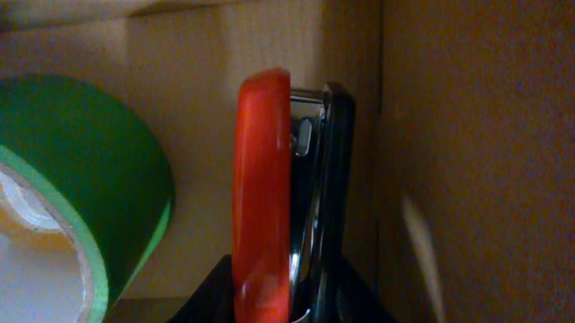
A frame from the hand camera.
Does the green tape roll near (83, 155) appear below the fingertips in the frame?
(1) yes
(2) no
2
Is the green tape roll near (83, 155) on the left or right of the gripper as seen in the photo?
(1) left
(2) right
1
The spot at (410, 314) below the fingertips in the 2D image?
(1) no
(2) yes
2
